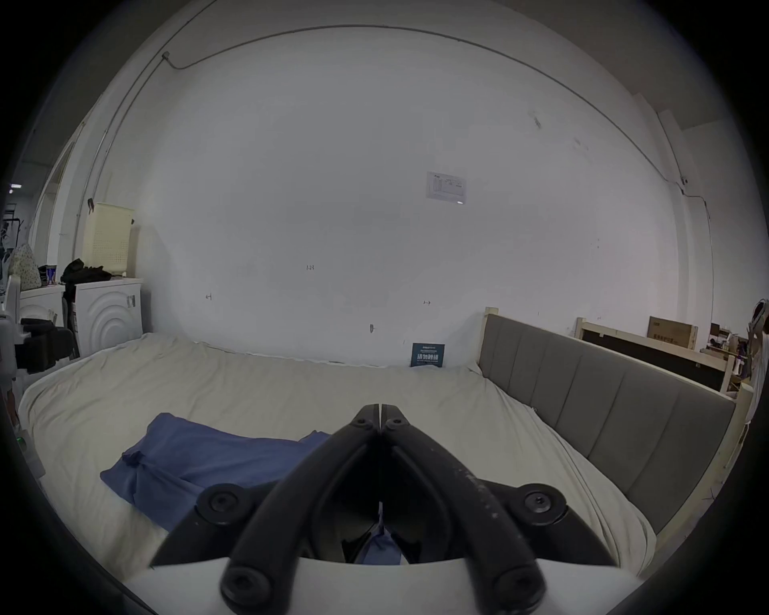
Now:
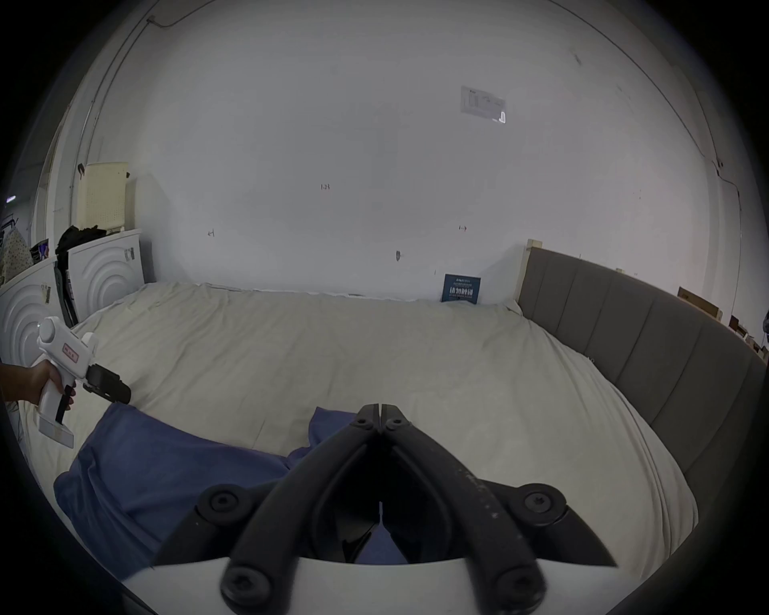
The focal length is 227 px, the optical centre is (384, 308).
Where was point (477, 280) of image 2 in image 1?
[442, 346]
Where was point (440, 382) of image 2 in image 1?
hidden
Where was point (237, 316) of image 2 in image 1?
[235, 377]
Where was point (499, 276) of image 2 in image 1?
[461, 341]
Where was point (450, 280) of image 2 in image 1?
[417, 348]
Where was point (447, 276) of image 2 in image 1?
[415, 345]
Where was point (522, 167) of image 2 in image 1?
[479, 243]
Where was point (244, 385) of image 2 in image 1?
[249, 433]
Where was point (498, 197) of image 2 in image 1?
[458, 273]
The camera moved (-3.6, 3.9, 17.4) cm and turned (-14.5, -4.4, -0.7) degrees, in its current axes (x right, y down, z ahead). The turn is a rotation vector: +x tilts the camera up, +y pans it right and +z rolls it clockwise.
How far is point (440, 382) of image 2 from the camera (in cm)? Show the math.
Same point in image 1: hidden, so can't triangulate
Estimated depth ≈ 45.0 cm
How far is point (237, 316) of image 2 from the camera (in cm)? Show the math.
Same point in image 1: (235, 377)
Lens distortion: too large to triangulate
Estimated depth ≈ 64.9 cm
